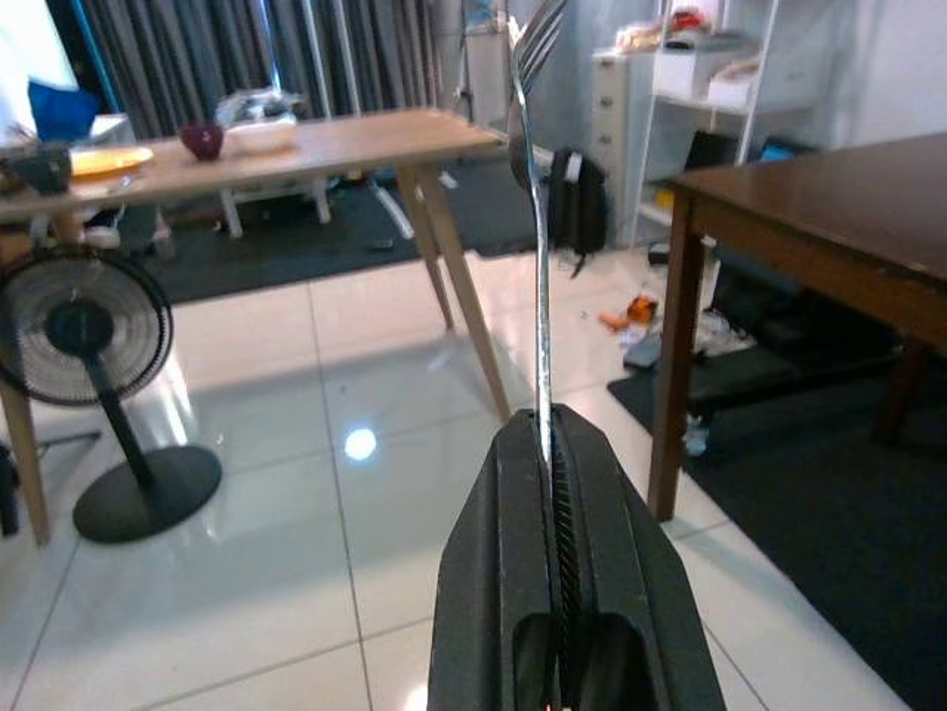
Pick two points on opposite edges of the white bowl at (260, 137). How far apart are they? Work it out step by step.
Real span ≈ 13.4 cm
Edge pixels: (227, 142), (294, 133)
Apparent span = √((294 − 227)² + (142 − 133)²) = 68 px
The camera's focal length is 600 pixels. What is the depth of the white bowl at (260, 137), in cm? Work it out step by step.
Depth = focal length × real span ÷ apparent span = 600 × 13.4 ÷ 68 = 118.2 cm
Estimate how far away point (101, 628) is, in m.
1.020
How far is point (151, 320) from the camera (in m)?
1.165
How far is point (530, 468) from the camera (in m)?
0.086
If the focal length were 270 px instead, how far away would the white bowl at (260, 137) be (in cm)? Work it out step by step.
Depth = focal length × real span ÷ apparent span = 270 × 13.4 ÷ 68 = 53.2 cm
